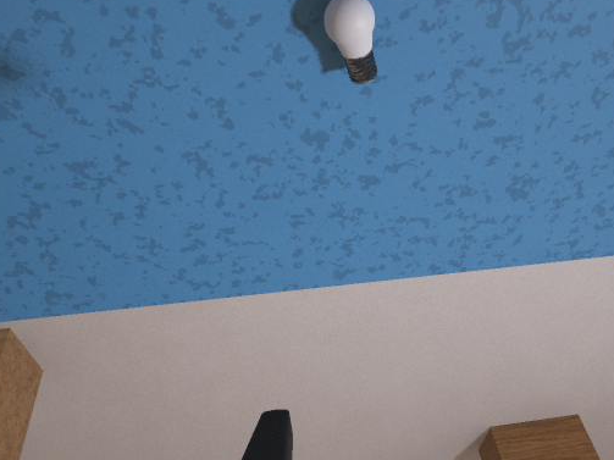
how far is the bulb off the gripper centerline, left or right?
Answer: 2.0 cm to the left.
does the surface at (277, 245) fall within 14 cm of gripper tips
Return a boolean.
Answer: False
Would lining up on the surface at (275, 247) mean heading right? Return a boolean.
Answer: False
